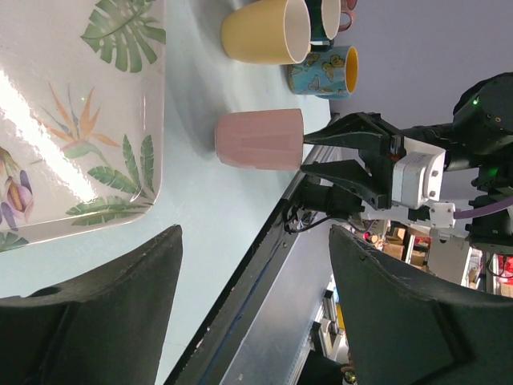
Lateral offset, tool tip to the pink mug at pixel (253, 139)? Left 0.4cm
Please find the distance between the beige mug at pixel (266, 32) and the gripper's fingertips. 31.4cm
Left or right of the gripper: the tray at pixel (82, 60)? Left
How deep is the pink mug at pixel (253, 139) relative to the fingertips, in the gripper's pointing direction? 21.7cm
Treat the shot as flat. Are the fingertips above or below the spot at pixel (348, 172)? Below
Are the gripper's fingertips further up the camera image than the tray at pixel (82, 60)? No
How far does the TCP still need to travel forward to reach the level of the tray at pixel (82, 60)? 17.8cm
